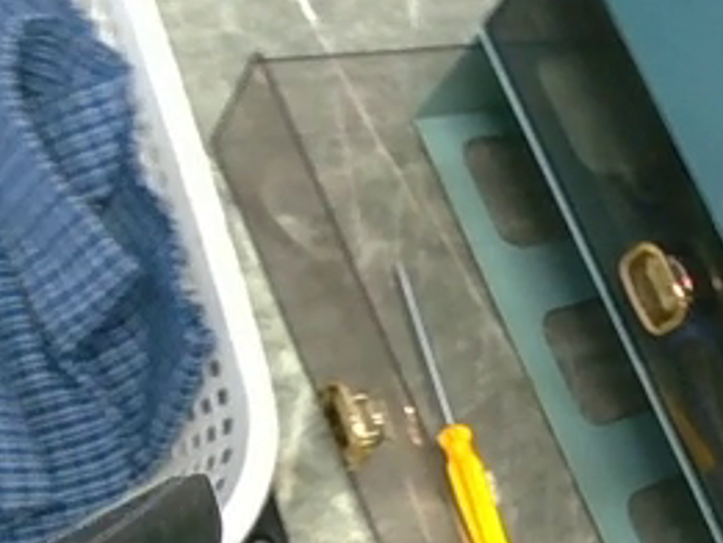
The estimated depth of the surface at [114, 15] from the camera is 47.3 centimeters.
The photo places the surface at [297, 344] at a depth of 52.2 centimeters.
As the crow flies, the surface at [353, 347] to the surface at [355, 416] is 7.3 centimeters.
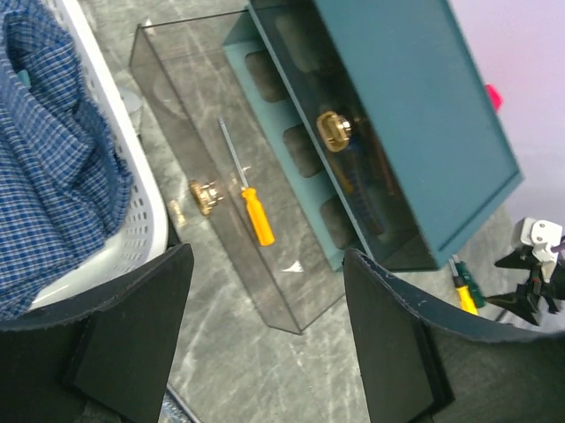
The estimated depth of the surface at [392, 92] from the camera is 33.8 centimeters.
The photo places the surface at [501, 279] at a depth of 68.4 centimeters.
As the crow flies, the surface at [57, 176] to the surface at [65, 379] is 25.1 centimeters.
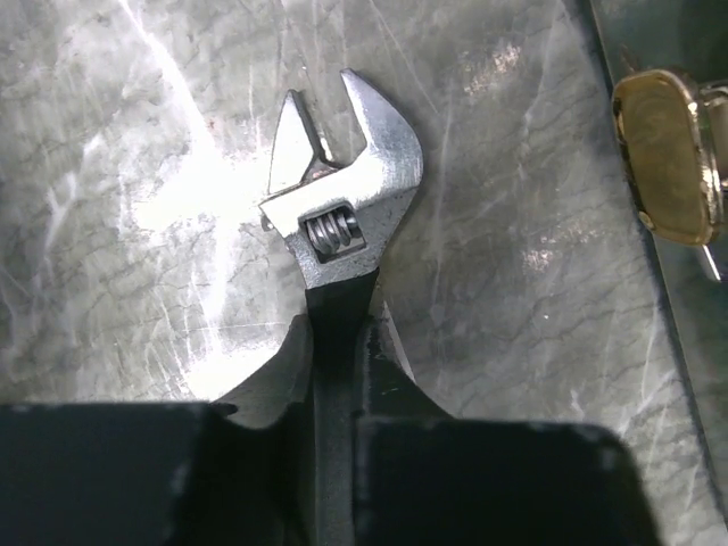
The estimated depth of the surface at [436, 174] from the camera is 14.0 centimeters.
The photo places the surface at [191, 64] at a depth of 13.0 centimeters.
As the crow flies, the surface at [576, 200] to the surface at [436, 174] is 4.6 centimeters.
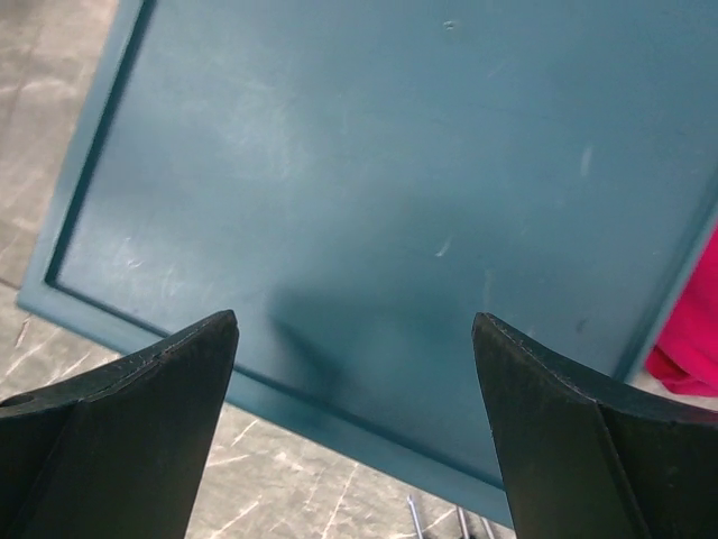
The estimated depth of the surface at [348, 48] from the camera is 16.1 centimeters.
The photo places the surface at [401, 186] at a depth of 16.5 centimeters.
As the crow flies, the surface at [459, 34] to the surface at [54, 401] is 16.1 centimeters.
